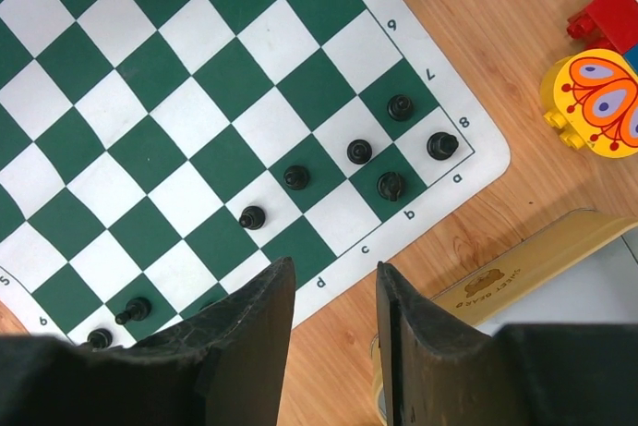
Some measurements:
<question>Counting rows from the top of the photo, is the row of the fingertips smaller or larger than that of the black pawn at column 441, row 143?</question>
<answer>larger</answer>
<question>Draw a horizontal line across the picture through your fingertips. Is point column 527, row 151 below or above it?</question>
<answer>above</answer>
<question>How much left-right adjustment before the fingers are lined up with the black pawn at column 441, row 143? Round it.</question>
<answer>right 6 cm</answer>
